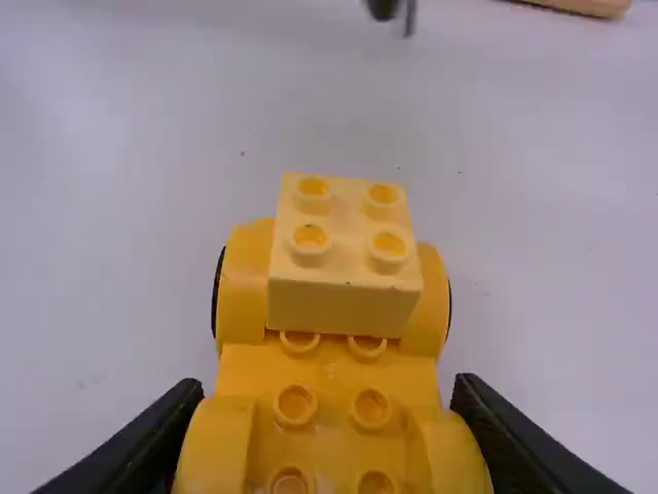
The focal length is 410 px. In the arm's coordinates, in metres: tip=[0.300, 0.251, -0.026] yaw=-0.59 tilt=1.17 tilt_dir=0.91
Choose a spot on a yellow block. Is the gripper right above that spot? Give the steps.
Yellow block: at (343, 277)
Going straight down, the gripper lands at: (333, 399)
Error right in the picture ≈ -0.001 m
Error up in the picture ≈ 0.015 m
Picture right, in the arm's axes = (cos(yaw), sin(yaw)) = (cos(-0.59), sin(-0.59)) = (0.831, -0.556)
Picture up, in the arm's axes = (-sin(yaw), cos(yaw)) = (0.556, 0.831)
Move = error right · picture right + error up · picture up = -0.001 · (0.831, -0.556) + 0.015 · (0.556, 0.831) = (0.008, 0.013) m
Goal = tip + move = (0.300, 0.251) + (0.008, 0.013) = (0.308, 0.264) m
Length of the move = √(0.008² + 0.013²) = 0.015 m
Lined up (within 0.02 m)? 0.015 < 0.02, so yes
